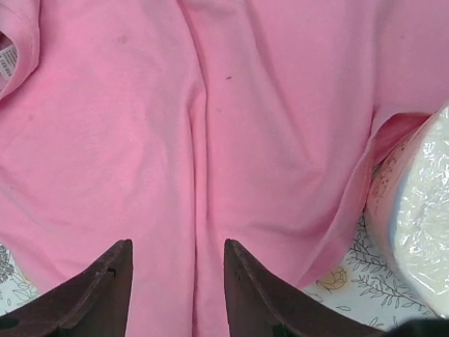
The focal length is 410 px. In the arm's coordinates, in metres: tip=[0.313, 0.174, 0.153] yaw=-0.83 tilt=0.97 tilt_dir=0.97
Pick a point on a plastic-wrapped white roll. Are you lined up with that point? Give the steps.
Plastic-wrapped white roll: pixel (440, 204)
Spot straight below the gripper: (243, 235)
Offset right in the image ≈ 0.092 m
Offset up in the image ≈ 0.016 m
Image right, in the arm's axes = (cos(yaw), sin(yaw)) = (cos(-0.83), sin(-0.83)) = (0.675, -0.738)
Image up, in the arm's axes = (-sin(yaw), cos(yaw)) = (0.738, 0.675)
Move = offset right * image right + offset up * image up = 0.092 * (0.675, -0.738) + 0.016 * (0.738, 0.675) = (0.074, -0.057) m
Target = tip + move = (0.313, 0.174) + (0.074, -0.057) = (0.387, 0.117) m
Distance to move = sqrt(0.074^2 + (-0.057)^2) = 0.093 m
Lined up (within 0.02 m)? 0.093 >= 0.02, so no
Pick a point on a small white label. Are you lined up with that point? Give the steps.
Small white label: pixel (6, 57)
Spot straight below the gripper: (243, 235)
Offset right in the image ≈ -0.180 m
Offset up in the image ≈ 0.137 m
Image right, in the arm's axes = (cos(yaw), sin(yaw)) = (cos(-0.83), sin(-0.83)) = (0.675, -0.738)
Image up, in the arm's axes = (-sin(yaw), cos(yaw)) = (0.738, 0.675)
Move = offset right * image right + offset up * image up = -0.180 * (0.675, -0.738) + 0.137 * (0.738, 0.675) = (-0.020, 0.225) m
Target = tip + move = (0.313, 0.174) + (-0.020, 0.225) = (0.293, 0.399) m
Distance to move = sqrt((-0.020)^2 + 0.225^2) = 0.226 m
Lined up (within 0.02 m)? 0.226 >= 0.02, so no
